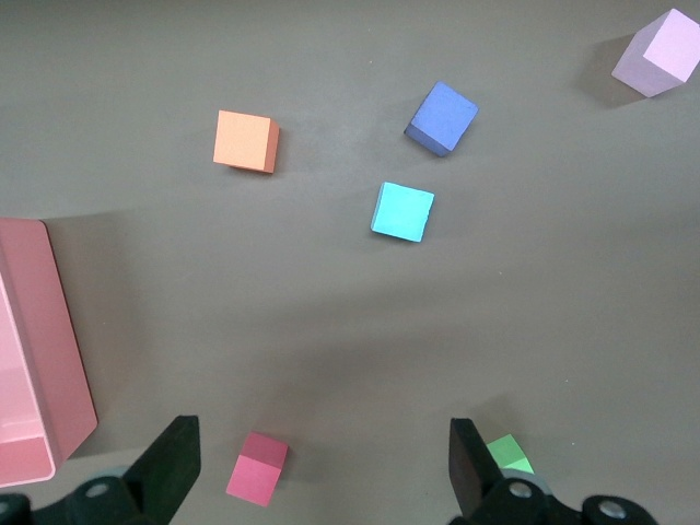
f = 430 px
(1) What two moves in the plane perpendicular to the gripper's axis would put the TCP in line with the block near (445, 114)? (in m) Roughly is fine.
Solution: right: 0.11 and up: 0.21
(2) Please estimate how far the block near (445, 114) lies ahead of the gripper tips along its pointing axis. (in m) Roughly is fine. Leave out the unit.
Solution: 0.34
